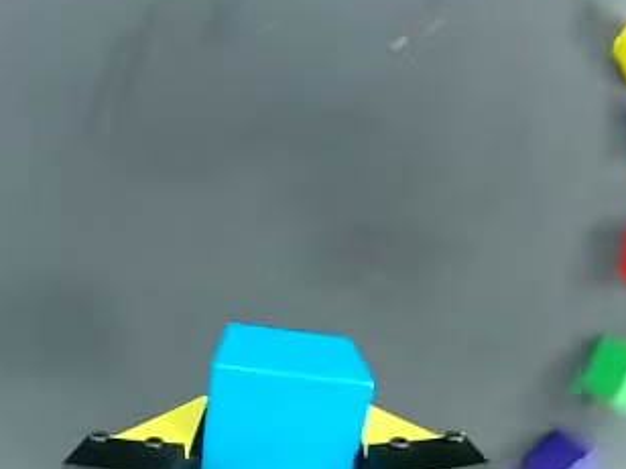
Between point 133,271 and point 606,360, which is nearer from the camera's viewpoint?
point 133,271

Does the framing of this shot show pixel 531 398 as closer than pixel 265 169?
No

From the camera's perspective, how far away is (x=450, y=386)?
177 mm

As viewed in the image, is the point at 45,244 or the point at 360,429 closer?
the point at 360,429

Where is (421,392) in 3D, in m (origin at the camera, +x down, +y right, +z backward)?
(0.069, 0.049, -0.175)

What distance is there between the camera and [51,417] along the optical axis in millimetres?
152

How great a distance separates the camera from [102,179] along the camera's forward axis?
0.488ft

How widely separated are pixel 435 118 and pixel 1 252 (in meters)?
0.19

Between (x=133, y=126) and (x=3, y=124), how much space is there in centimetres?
6.1

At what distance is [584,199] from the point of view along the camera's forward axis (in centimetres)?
18.0

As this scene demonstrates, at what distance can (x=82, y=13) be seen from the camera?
0.14 m

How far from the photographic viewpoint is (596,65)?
177mm

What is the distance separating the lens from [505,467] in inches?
7.37

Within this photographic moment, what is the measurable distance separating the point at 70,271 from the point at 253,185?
81mm

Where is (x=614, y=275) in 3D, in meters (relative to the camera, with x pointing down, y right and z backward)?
(0.021, 0.163, -0.187)

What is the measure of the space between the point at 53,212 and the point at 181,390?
89 millimetres

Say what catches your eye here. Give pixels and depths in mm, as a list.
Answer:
- table (218, 110): 153 mm
- blue cube (287, 407): 81 mm

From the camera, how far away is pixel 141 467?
0.07 meters
